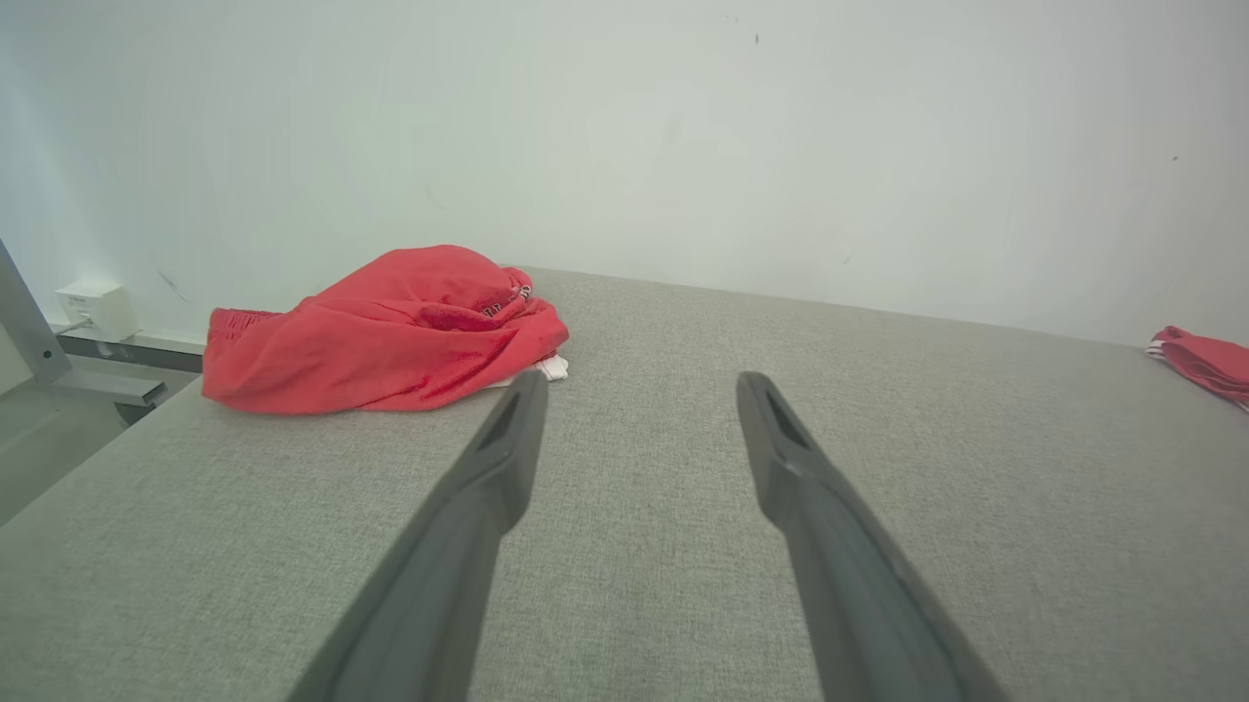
Could you tell me how long the red garment @ (426, 328) is in the real world? In centimeters, please. Round it.
about 21cm

Work out how far the red garment @ (426, 328) is from the camera's viewpoint. In centimeters, please. Round it.
about 29cm

